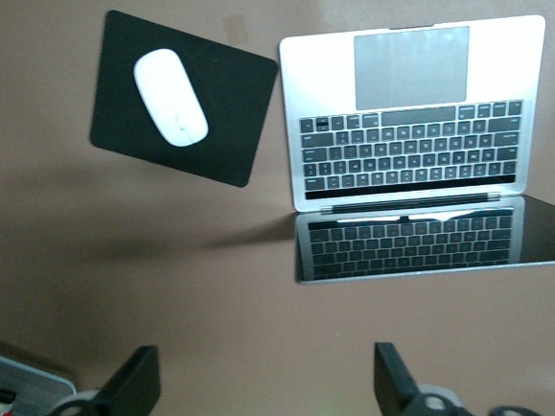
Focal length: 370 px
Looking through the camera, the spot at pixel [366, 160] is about 464 mm away.
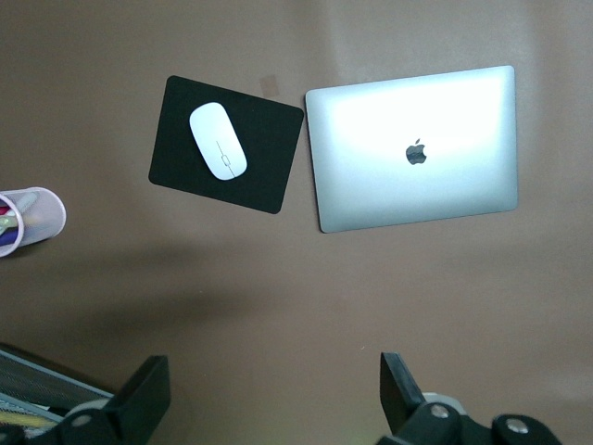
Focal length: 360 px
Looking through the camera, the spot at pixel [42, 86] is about 521 mm away.
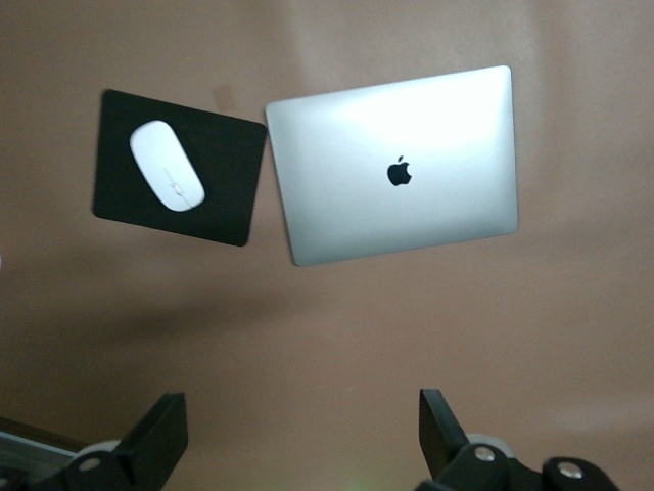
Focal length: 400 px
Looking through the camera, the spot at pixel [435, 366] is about 581 mm away.
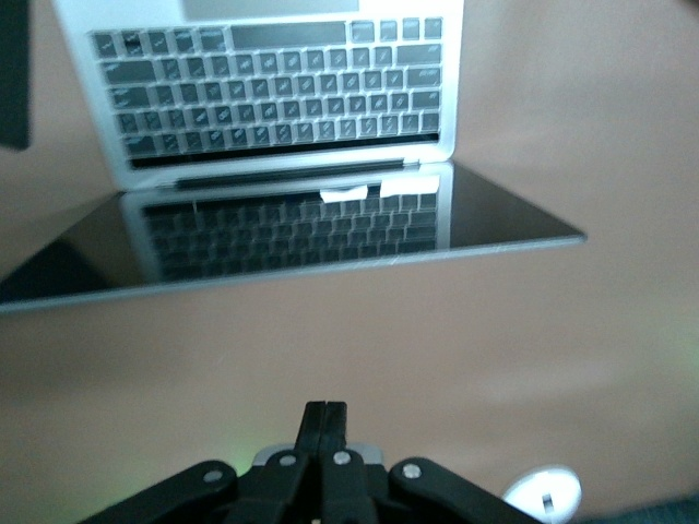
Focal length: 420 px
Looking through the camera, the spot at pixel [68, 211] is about 368 mm away.
